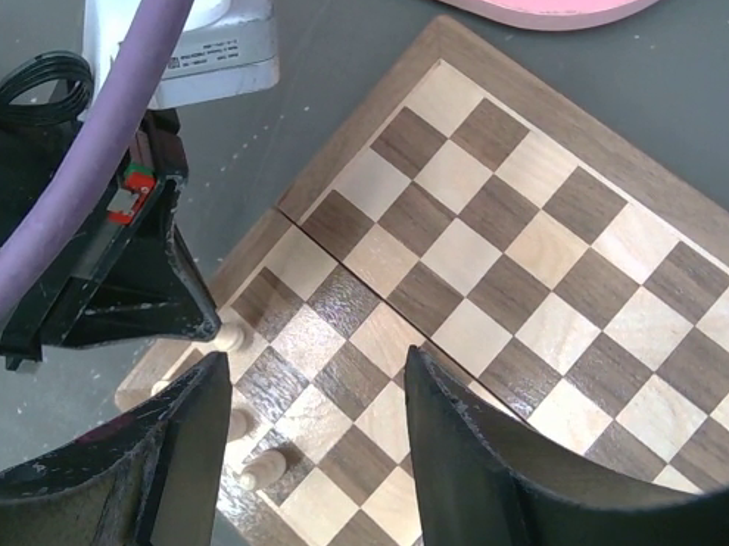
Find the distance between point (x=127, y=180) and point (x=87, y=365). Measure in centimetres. 22.3
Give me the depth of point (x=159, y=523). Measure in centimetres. 8.1
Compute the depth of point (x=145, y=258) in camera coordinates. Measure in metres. 0.217
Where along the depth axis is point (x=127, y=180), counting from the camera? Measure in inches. 6.6
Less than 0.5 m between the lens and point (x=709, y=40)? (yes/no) Yes
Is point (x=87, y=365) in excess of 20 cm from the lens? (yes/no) Yes
